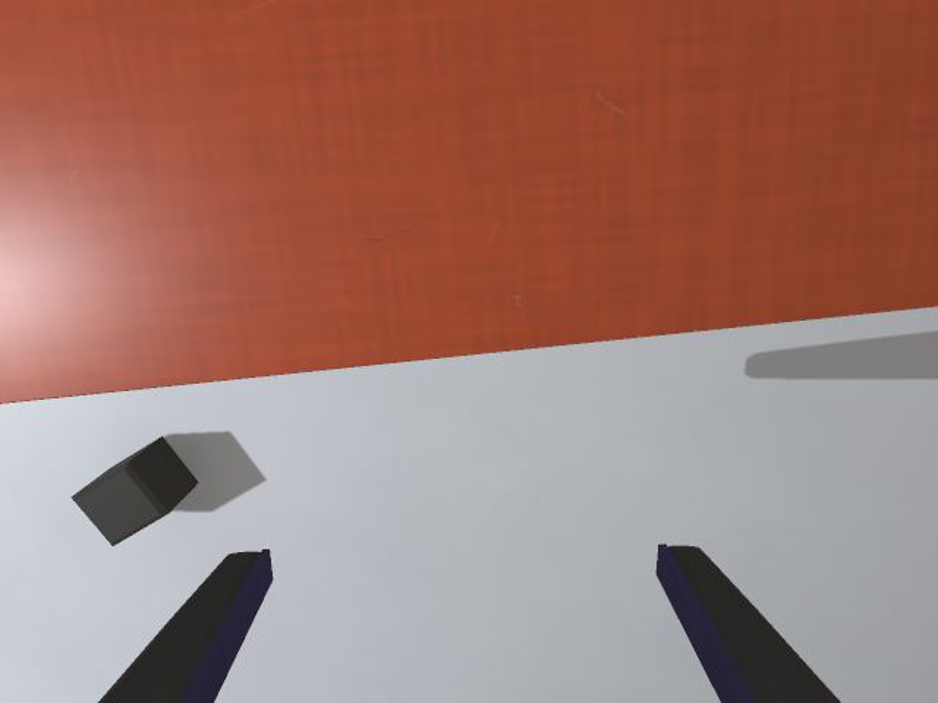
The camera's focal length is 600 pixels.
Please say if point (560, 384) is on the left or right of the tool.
right
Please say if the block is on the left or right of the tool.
left
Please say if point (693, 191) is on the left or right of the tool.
right
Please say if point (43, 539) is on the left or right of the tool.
left
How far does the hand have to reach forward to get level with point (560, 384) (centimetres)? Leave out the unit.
9
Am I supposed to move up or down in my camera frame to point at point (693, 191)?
up
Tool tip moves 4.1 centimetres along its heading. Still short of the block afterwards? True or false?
true
